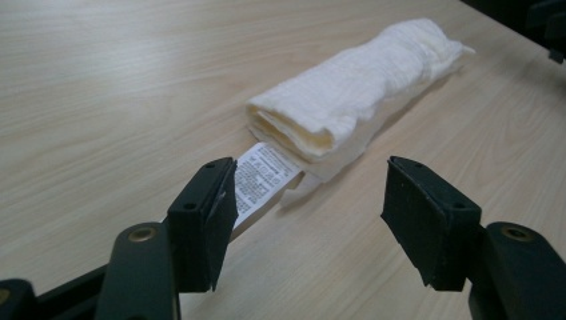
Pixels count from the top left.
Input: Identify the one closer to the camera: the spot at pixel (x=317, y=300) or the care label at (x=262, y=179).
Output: the spot at pixel (x=317, y=300)
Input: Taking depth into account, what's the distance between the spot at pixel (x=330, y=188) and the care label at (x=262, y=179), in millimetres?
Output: 44 millimetres
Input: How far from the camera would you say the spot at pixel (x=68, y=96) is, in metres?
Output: 0.177 metres
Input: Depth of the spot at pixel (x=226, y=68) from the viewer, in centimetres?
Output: 23.1 centimetres
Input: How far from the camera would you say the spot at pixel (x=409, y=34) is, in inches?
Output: 11.8 inches
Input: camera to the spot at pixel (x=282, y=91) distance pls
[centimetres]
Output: 19.8 centimetres
